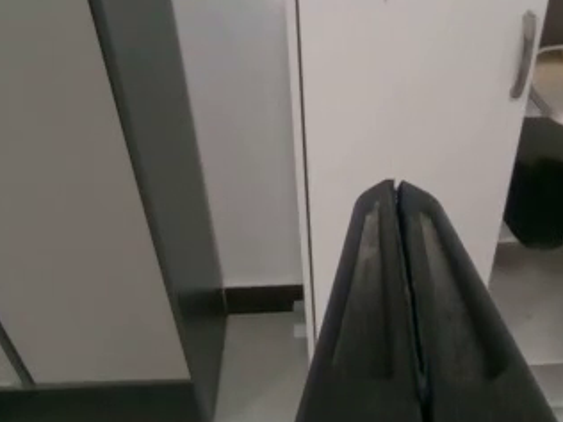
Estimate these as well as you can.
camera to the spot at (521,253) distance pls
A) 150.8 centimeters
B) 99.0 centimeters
B)
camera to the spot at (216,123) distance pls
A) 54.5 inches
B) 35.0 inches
B)
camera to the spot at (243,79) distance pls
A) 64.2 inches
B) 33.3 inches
B)
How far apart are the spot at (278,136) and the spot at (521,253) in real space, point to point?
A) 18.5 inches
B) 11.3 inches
A)
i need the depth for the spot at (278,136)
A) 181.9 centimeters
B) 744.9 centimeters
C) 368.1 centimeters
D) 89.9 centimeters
D)
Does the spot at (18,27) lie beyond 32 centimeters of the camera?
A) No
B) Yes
B)
